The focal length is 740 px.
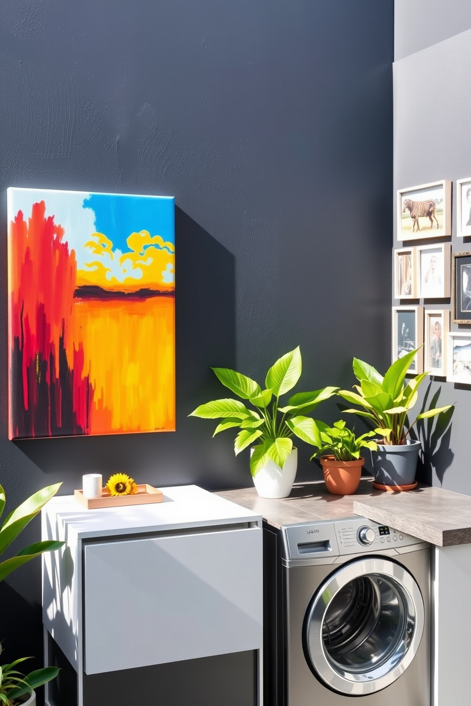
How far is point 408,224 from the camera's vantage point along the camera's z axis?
10.3 feet

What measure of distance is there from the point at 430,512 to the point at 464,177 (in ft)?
4.20

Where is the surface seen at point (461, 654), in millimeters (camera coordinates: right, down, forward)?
(749, 997, 2449)

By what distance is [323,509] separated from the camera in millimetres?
2664

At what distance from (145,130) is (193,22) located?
0.49 meters

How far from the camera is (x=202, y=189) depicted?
9.64 feet

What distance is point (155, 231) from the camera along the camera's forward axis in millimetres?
2783

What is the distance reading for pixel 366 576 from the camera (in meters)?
2.52

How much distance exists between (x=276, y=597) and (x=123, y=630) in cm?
51

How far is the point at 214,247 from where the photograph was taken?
2965mm

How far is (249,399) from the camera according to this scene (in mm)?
2879

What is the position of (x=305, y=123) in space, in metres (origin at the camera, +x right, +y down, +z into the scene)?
(0.29, -0.97, 3.11)

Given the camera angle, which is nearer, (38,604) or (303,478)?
(38,604)

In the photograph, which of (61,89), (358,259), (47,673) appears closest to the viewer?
(47,673)

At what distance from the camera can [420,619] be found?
2.48 meters

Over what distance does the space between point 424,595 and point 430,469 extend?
675 millimetres

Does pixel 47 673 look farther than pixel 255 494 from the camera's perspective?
No

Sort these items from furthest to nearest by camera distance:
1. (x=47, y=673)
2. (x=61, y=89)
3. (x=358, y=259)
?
1. (x=358, y=259)
2. (x=61, y=89)
3. (x=47, y=673)

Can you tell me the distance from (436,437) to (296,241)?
39.2 inches

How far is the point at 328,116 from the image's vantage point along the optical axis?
3.16 metres

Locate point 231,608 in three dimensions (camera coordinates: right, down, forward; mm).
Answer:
(-13, 805, 2328)

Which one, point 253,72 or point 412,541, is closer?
point 412,541

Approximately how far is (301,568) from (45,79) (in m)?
1.93
